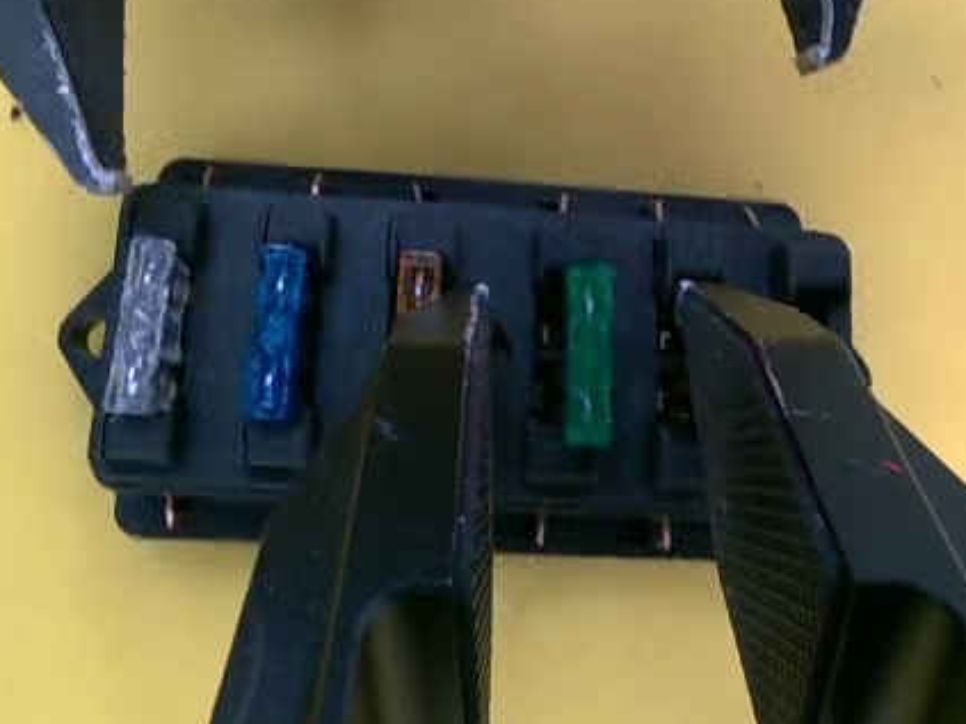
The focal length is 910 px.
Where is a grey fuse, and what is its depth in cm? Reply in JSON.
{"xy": [142, 323], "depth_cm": 10.1}
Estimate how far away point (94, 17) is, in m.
0.095
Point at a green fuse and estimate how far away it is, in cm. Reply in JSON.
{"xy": [585, 357], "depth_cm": 10.5}
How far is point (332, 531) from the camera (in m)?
0.063
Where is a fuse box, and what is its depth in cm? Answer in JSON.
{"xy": [524, 473], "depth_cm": 10.6}
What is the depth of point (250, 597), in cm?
6.0
